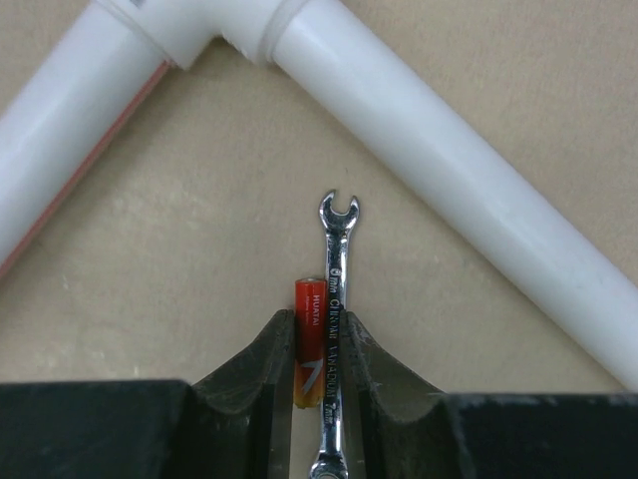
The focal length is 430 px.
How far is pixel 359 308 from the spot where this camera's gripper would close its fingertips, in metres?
0.016

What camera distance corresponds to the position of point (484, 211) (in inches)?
5.06

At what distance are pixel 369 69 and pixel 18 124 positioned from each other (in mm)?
98

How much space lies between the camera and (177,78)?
145 mm

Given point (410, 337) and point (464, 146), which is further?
point (410, 337)

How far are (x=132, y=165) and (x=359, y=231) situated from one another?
0.264 ft

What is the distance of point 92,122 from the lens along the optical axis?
0.122 m

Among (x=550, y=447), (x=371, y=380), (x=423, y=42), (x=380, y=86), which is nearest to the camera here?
(x=550, y=447)

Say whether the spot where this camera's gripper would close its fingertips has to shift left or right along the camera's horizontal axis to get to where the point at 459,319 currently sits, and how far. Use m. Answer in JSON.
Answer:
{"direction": "right", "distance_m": 0.051}

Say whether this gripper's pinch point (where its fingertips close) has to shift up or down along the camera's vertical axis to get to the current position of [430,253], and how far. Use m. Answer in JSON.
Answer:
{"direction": "up", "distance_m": 0.023}

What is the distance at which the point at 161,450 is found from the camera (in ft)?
0.102

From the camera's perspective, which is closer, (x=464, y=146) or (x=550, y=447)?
(x=550, y=447)

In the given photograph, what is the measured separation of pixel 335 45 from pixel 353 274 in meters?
0.074

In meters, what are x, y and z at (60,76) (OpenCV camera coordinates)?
(-0.070, -0.044, 0.117)

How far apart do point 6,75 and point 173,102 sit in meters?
0.056

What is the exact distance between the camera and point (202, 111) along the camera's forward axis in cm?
14.6

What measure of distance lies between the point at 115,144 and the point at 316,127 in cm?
6.8

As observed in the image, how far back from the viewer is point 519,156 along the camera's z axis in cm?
15.1

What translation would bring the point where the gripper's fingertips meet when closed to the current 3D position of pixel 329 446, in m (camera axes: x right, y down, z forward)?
(0.004, 0.044, 0.001)

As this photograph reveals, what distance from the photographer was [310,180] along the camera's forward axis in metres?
0.149

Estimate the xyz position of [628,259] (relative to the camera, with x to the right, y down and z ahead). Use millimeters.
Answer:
(113, 7, 154)

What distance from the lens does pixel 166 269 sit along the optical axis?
0.493ft

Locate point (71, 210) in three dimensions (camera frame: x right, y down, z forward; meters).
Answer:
(-0.084, -0.010, 0.148)

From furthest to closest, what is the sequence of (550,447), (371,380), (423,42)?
(423,42) > (371,380) > (550,447)

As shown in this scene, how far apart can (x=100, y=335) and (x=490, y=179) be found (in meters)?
0.140

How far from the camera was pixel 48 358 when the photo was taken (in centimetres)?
15.2

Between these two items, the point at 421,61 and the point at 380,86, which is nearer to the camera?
the point at 380,86
